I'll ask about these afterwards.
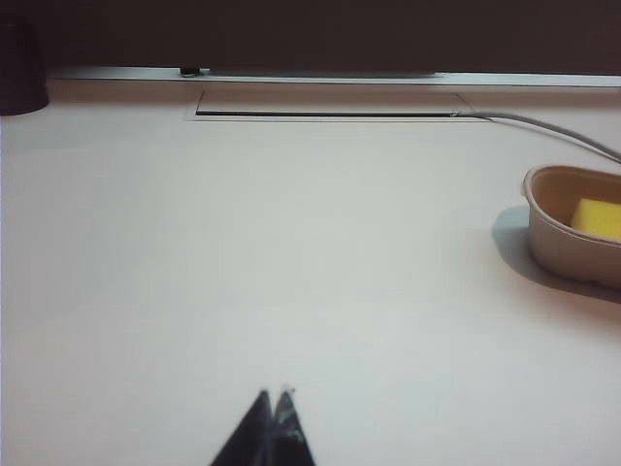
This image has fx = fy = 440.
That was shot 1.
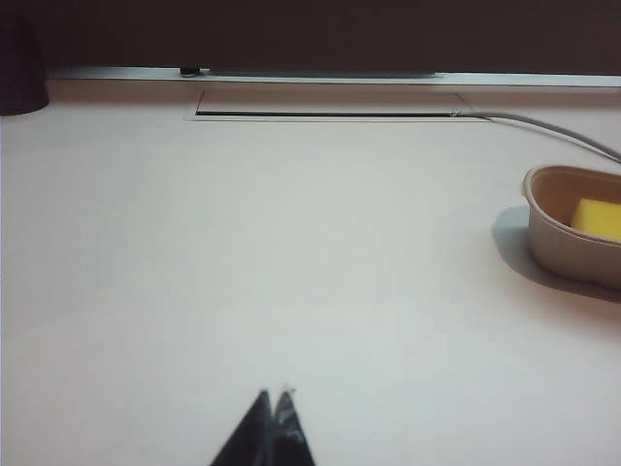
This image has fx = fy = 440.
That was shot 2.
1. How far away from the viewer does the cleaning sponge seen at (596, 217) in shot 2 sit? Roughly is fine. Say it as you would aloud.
thirty-three centimetres
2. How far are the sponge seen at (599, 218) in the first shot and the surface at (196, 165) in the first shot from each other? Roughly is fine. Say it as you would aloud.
thirty-six centimetres
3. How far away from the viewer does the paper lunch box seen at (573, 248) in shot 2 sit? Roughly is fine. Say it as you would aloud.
thirty centimetres
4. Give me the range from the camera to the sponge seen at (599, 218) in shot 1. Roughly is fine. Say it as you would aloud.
thirty-three centimetres
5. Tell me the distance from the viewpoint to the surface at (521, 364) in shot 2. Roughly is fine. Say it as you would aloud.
twenty-six centimetres
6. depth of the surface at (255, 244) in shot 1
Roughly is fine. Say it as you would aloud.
thirty-five centimetres
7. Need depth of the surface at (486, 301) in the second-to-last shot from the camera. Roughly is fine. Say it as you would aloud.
thirty centimetres
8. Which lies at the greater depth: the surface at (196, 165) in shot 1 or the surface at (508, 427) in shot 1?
the surface at (196, 165) in shot 1
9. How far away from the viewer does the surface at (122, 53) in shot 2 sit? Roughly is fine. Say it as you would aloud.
sixty-four centimetres
